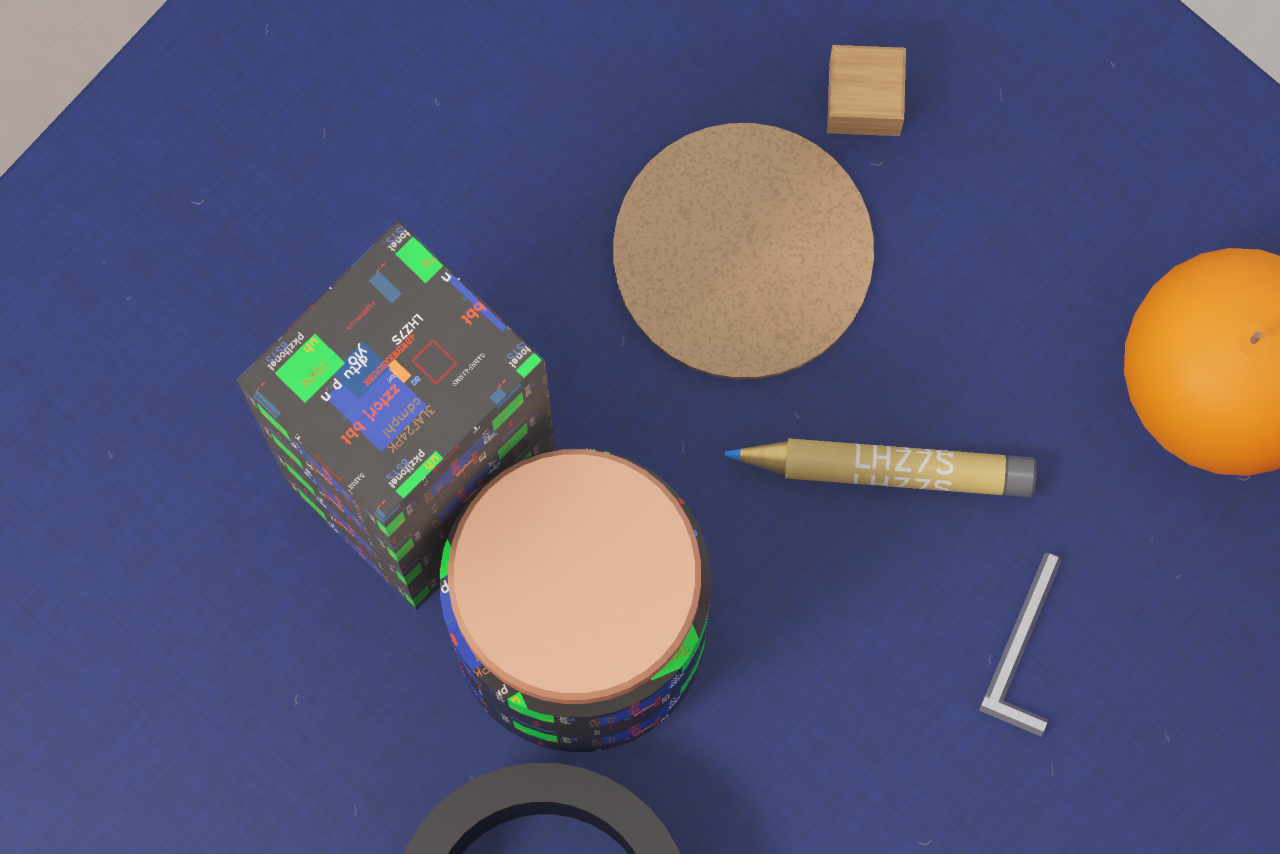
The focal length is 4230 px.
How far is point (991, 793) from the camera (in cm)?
149.7
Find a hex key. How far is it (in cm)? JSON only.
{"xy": [1016, 651], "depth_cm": 150.1}
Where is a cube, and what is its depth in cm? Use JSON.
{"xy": [866, 90], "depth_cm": 151.7}
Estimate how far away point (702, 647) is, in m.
1.457
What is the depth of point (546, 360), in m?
1.526
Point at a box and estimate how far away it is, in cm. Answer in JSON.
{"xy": [398, 406], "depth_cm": 132.1}
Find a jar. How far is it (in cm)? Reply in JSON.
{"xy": [577, 598], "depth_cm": 137.5}
